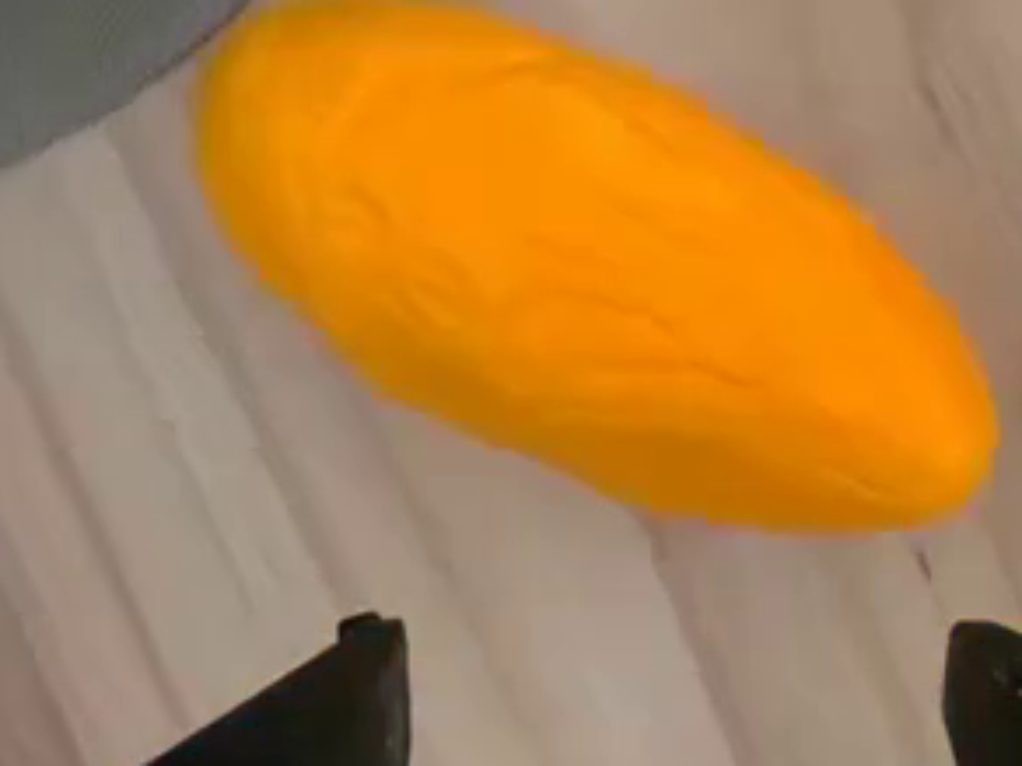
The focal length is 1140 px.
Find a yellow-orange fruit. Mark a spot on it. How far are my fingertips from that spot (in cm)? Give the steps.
Where the fingertips would meet: at (695, 664), depth ≈ 10.9 cm
Yellow-orange fruit: at (596, 274), depth ≈ 13.4 cm
Ahead = object depth − fingertip depth = 13.4 − 10.9 = 2.5 cm
Right of the fingertips ≈ -0.9 cm
Down from the fingertips ≈ -4.2 cm
Straight-line distance = √(ahead² + right² + down²) = √(2.5² + (-0.9)² + (-4.2)²) = 5.0 cm
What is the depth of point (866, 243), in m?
0.14
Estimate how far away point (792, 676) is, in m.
0.19
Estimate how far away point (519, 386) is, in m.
0.14
